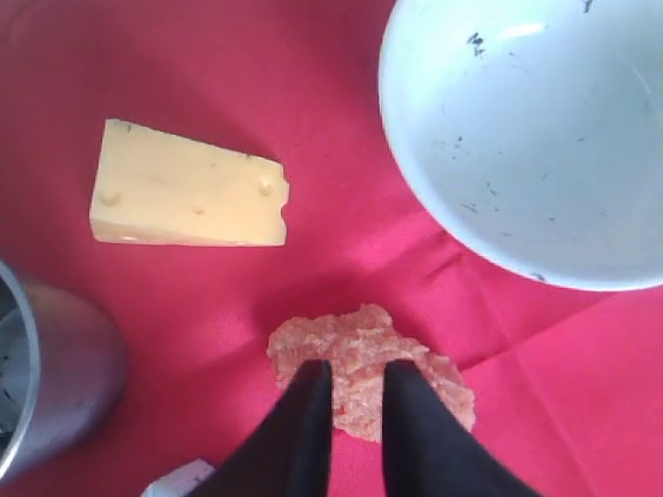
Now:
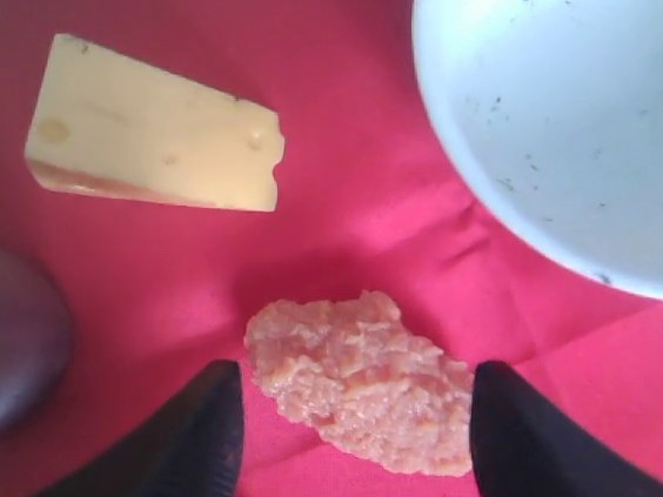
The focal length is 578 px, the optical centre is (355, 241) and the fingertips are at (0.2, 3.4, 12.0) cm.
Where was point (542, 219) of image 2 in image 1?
[500, 234]
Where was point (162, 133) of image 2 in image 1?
[193, 189]
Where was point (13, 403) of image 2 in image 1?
[90, 414]
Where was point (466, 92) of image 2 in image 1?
[432, 134]
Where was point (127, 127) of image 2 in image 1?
[165, 187]
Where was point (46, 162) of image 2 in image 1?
[106, 221]
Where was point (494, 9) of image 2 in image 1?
[450, 66]
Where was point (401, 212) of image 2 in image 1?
[388, 237]
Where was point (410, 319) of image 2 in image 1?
[401, 324]
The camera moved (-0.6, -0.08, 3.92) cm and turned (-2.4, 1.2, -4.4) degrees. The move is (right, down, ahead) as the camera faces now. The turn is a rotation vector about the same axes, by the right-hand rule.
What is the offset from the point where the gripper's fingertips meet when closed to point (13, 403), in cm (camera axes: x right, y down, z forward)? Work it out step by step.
Match in image 1: (90, 414)
Lens distortion: small
Corrected for the turn = (90, 414) rotated by (2.4, -1.2, 4.4) degrees = (67, 368)
Shift in x = 67 - 13 = 54 px
Pixels from centre = 67 - 355 = -288 px
Depth = (focal length · move right - pixels from centre · move ahead) / shift = (578 · (-0.6) - (-288) · 3.92) / 54 = (-346.8 - (-1128.96)) / 54 = 782.16 / 54 = 14.5 cm
Right of the camera = (x - centre x) · depth / focal length = (13 - 355) · 14.5 / 578 = -8.6 cm
Down from the camera = (y - centre y) · depth / focal length = (403 - 241) · 14.5 / 578 = 4.1 cm
From the fingertips = (right, down, depth) - fingertips = (-8.6, 4.1, 14.5) - (0.2, 3.4, 12.0) = (-8.8, 0.7, 2.5) cm
If I closed now, would that point be between the fingertips? no
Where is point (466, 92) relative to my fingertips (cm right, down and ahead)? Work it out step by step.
Match in image 1: (432, 134)
Lens distortion: small
Corrected for the turn = (432, 134) rotated by (2.4, -1.2, 4.4) degrees = (429, 115)
Shift in x = 429 - 466 = -37 px
Pixels from centre = 429 - 355 = 74 px
Depth = (focal length · move right - pixels from centre · move ahead) / shift = (578 · (-0.6) - 74 · 3.92) / (-37) = (-346.8 - 290.08) / (-37) = -636.88 / (-37) = 17.2 cm
Right of the camera = (x - centre x) · depth / focal length = (466 - 355) · 17.2 / 578 = 3.3 cm
Down from the camera = (y - centre y) · depth / focal length = (92 - 241) · 17.2 / 578 = -4.4 cm
From the fingertips = (right, down, depth) - fingertips = (3.3, -4.4, 17.2) - (0.2, 3.4, 12.0) = (3.1, -7.8, 5.2) cm
If I closed now, would that point be between the fingertips? no
